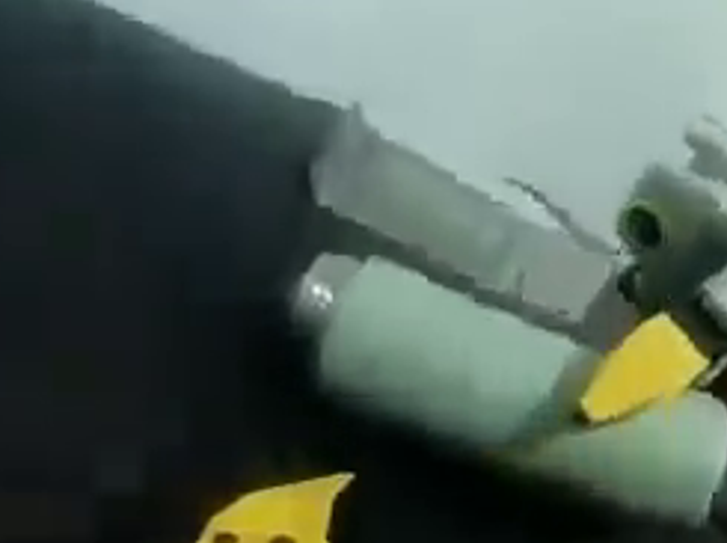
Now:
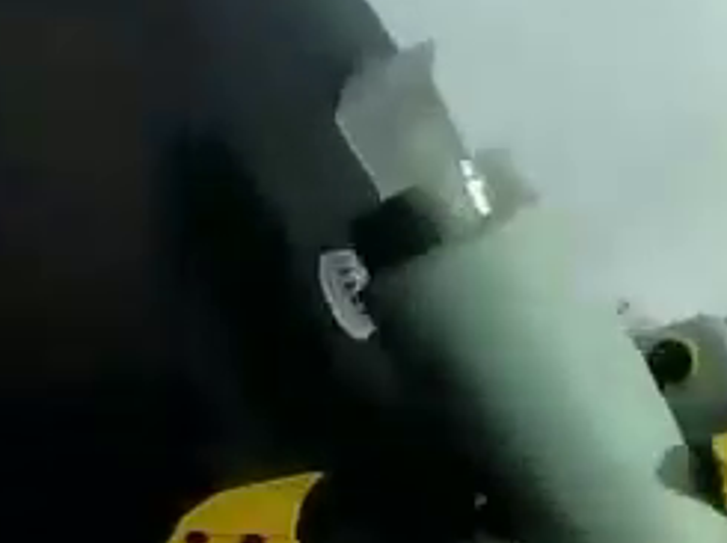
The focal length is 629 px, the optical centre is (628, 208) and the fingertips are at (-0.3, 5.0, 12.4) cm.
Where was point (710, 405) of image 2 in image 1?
[689, 256]
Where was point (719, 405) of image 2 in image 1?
[696, 253]
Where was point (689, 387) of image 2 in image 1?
[666, 246]
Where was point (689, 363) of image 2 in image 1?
[659, 225]
